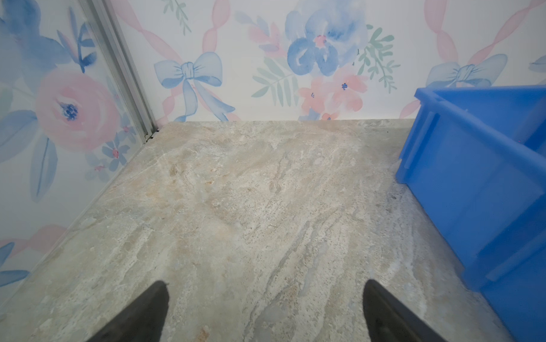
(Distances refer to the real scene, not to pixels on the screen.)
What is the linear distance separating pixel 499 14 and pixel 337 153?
1.207 feet

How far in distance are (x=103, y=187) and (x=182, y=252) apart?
0.265 metres

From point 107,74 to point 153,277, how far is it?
378mm

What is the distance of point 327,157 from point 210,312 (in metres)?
0.265

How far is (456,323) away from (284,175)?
226 millimetres

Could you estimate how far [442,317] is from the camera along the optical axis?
0.173 meters

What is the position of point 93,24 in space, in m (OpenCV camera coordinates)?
(-0.314, -0.239, 0.343)

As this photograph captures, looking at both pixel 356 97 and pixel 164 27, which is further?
pixel 356 97

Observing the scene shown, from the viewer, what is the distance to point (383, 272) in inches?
7.95

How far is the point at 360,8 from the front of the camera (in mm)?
367

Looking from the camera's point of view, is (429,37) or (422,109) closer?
(422,109)

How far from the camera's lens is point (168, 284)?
19.5 cm

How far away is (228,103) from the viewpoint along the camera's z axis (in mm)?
456

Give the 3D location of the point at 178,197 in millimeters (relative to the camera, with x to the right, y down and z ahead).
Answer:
(-137, 35, 284)

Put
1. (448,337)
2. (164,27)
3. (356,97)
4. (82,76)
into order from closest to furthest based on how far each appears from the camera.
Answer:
(448,337) → (82,76) → (164,27) → (356,97)

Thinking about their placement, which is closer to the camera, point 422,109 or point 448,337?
point 448,337

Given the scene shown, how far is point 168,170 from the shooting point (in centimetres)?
32.8

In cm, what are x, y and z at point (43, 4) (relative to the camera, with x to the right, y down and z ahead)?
(-32.0, -21.7, 27.2)

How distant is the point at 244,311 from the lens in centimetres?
17.7

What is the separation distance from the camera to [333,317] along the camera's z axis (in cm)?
17.4

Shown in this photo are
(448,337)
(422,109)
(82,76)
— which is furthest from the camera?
(82,76)

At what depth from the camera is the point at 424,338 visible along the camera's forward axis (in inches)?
2.45

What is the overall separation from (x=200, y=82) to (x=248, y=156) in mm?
206
